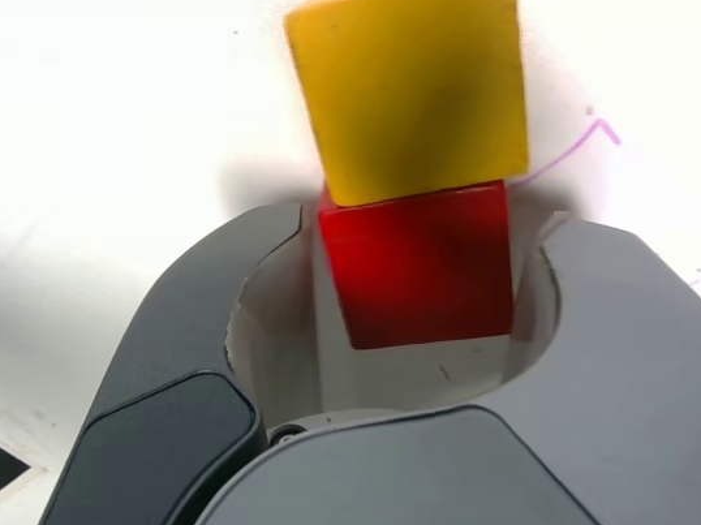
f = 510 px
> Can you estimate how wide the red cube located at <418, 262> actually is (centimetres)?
4.0 cm
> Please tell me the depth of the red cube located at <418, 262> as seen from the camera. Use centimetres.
11.4 cm
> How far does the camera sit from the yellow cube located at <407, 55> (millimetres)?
94 mm
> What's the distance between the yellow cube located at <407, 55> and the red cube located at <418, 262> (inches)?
1.7 in
